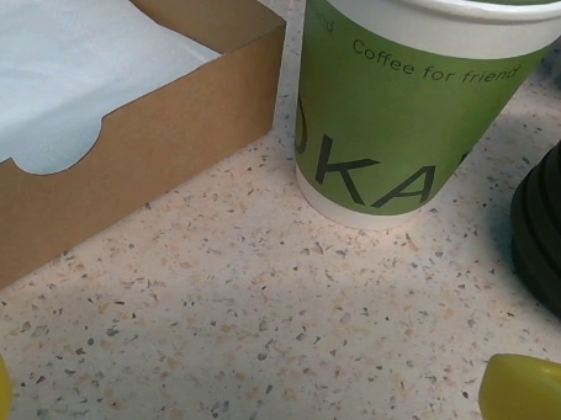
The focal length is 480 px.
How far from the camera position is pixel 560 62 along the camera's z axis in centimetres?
31.3

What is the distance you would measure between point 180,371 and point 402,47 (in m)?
0.124

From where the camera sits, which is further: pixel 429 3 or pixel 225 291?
pixel 225 291

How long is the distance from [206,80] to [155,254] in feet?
0.229

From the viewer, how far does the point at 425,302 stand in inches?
7.48

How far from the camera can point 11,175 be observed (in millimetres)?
135

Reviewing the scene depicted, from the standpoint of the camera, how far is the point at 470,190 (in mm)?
232

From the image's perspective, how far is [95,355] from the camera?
0.159 metres

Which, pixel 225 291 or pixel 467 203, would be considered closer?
pixel 225 291

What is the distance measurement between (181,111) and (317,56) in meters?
0.053

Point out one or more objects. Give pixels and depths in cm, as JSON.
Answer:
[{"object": "napkin box", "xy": [27, 128], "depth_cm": 19.8}]

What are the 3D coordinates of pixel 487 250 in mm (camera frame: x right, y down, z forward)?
(87, 17, 210)

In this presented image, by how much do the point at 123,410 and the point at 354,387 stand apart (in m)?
0.076

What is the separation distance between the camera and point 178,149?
189 mm

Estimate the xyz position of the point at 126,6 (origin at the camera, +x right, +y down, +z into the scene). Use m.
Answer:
(-0.088, -0.116, 0.264)

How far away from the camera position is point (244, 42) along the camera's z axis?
22.3 cm

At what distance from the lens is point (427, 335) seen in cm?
18.1

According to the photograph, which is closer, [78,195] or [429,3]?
[429,3]
